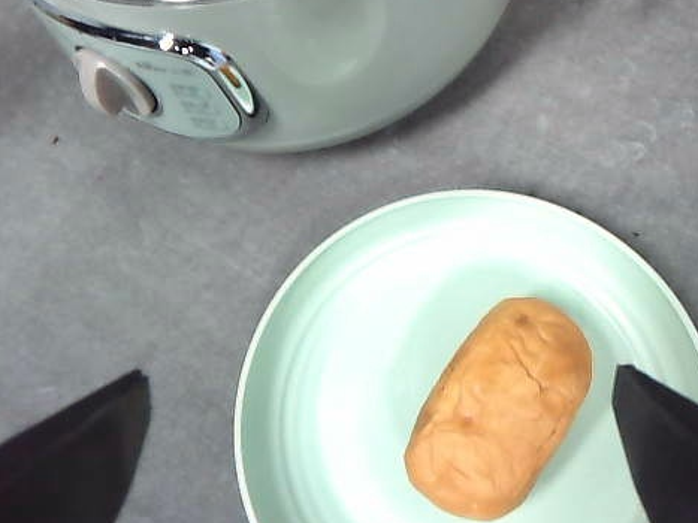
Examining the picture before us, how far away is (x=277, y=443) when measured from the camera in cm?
31.2

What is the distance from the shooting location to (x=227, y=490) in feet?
1.058

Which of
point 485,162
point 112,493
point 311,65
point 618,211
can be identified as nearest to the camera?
point 112,493

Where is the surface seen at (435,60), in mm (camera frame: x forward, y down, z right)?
(309, -94, 40)

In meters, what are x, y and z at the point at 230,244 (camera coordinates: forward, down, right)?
(0.364, -0.009, -0.063)

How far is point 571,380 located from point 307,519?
0.132m

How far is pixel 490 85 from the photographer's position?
0.361 metres

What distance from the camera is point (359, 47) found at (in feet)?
0.915

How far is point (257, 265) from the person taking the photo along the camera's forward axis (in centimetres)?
35.7

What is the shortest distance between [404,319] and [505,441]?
89mm

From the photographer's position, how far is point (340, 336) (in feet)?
1.073

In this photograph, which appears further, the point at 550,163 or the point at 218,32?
the point at 550,163

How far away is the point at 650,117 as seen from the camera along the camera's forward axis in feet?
1.099

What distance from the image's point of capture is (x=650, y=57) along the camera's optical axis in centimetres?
34.5

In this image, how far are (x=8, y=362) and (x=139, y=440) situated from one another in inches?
11.36

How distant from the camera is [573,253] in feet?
1.004

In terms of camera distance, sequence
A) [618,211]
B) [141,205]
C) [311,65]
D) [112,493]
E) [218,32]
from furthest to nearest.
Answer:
[141,205] > [618,211] > [311,65] > [218,32] > [112,493]

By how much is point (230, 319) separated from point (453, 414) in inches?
5.48

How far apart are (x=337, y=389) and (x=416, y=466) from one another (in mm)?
69

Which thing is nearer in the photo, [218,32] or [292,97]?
[218,32]

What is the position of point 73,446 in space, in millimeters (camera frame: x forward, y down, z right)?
(99, 26, -38)

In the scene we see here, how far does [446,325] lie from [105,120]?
0.787 ft
